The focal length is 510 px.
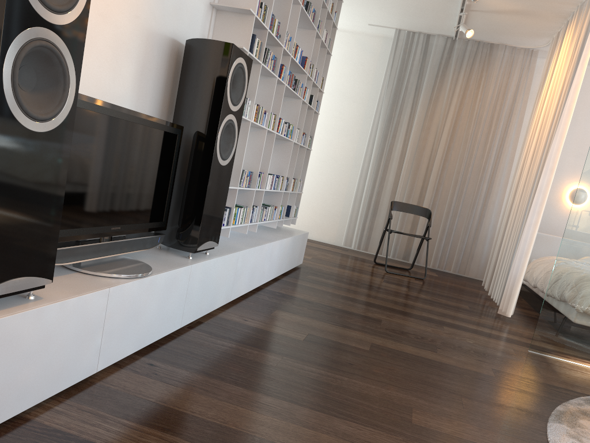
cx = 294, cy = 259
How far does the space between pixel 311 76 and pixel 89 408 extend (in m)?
3.27

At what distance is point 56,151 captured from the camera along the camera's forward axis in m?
1.36

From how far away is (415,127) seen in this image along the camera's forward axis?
622cm

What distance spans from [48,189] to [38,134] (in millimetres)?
150

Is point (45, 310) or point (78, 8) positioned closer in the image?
point (78, 8)

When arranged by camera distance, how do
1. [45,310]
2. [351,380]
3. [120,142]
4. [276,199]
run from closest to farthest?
[45,310], [120,142], [351,380], [276,199]

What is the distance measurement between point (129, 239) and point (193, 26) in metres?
1.19

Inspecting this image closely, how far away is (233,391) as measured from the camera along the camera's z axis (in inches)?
74.5

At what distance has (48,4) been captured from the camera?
3.96 feet

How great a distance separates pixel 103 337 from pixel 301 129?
2.86 m

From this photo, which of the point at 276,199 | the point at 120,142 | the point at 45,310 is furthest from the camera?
the point at 276,199

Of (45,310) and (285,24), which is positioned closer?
(45,310)

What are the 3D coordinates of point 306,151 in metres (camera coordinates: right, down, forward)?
(0.11, -0.98, 4.65)

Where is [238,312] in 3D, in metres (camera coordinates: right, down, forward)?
(-0.32, 0.30, 2.91)

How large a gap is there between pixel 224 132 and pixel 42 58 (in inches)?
49.9

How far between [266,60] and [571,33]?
3062mm

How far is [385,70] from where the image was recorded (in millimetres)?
6257

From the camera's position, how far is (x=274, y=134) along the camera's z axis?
11.5 ft

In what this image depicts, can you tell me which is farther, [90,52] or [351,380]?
[351,380]

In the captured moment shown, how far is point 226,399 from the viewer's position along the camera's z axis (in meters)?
1.82

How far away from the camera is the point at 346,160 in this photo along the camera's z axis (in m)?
6.84

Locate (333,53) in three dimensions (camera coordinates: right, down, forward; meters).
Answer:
(0.51, -2.72, 6.73)

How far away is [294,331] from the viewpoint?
2.76 metres
